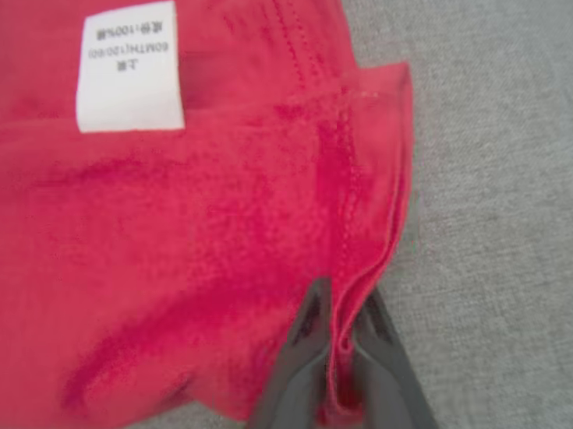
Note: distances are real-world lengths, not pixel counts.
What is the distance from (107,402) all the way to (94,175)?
5.7 cm

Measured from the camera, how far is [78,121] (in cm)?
10.7

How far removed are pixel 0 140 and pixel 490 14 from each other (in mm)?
148

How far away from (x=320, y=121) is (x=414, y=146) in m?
0.03

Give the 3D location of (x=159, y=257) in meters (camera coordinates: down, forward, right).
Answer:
(0.011, 0.100, -0.031)

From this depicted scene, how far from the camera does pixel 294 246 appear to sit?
0.10 metres

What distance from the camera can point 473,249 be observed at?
93mm

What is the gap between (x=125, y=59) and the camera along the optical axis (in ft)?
0.33

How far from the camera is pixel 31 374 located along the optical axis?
0.324 ft

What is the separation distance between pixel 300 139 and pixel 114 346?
0.07 meters

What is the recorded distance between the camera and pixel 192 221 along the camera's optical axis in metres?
0.10

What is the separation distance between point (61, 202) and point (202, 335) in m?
0.05

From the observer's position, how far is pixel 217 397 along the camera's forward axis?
0.09m

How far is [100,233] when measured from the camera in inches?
4.15

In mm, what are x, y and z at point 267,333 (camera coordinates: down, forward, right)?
(28, 91, -4)

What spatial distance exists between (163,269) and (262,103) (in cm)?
5.0

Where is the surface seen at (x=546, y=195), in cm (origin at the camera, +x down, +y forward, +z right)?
(-0.5, 9.3, 6.8)

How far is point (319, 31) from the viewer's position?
0.11 meters
